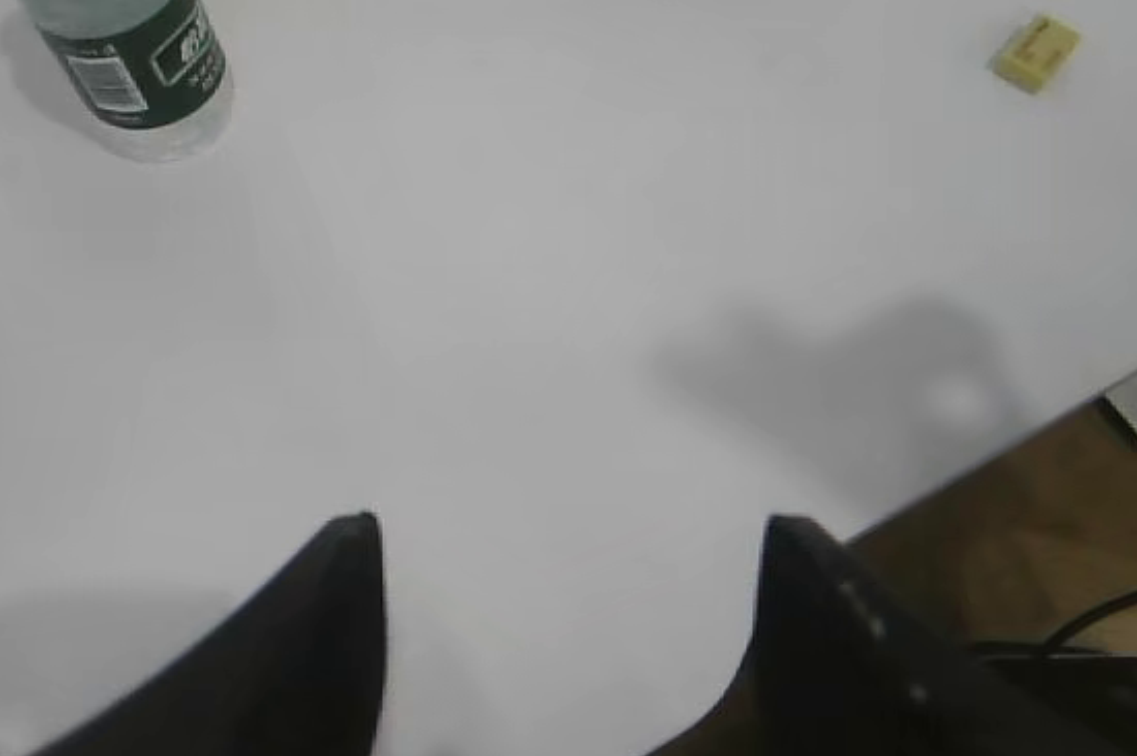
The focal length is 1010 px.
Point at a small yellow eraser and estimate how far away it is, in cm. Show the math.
Location: (1045, 44)
Edge pixels: (1011, 82), (1062, 23)
Apparent span = √((1062 − 1011)² + (82 − 23)²) = 78 px
Actual span ≈ 3.5 cm
Distance = focal length × actual span ÷ apparent span = 1010 × 3.5 ÷ 78 = 45.3 cm
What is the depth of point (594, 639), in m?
0.341
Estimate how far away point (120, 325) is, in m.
0.400
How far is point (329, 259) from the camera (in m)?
0.411
